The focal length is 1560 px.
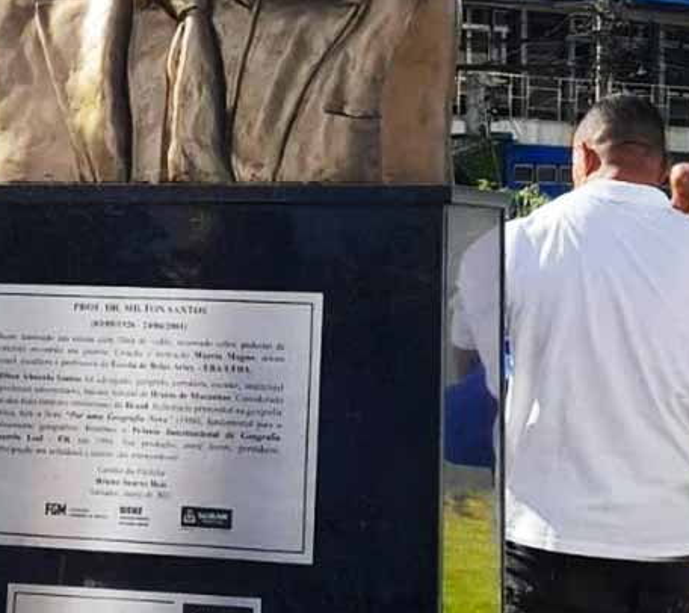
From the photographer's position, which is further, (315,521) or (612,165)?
(612,165)

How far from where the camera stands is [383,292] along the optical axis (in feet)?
7.82

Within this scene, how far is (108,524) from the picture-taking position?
8.08 feet

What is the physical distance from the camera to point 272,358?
241 centimetres

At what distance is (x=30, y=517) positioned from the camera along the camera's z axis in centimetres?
248

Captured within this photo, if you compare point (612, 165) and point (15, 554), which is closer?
point (15, 554)

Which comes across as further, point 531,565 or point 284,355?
point 531,565

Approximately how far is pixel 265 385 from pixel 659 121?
1.74 metres

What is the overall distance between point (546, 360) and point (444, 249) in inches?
54.9

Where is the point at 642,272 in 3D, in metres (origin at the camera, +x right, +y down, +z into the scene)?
(0.68, -0.08, 3.69)

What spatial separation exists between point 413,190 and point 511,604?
1693 millimetres

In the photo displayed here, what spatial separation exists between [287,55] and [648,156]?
1.48m

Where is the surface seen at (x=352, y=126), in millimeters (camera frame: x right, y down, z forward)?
(14, -294, 2546)

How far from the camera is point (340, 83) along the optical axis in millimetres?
2558

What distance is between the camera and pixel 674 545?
367cm

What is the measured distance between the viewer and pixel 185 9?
2.64 m

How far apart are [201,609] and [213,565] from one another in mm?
70

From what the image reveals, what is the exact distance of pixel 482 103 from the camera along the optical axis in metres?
23.9

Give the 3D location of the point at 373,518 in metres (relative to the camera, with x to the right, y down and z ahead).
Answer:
(0.04, 0.32, 2.40)

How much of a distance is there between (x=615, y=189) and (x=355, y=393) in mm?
1575

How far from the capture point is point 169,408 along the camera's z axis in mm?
2444
